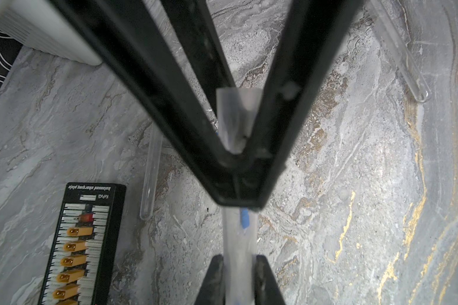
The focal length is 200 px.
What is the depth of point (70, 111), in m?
0.288
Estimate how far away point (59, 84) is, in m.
0.306
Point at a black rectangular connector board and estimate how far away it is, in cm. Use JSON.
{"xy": [73, 296], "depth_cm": 20.5}
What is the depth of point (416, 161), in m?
0.202
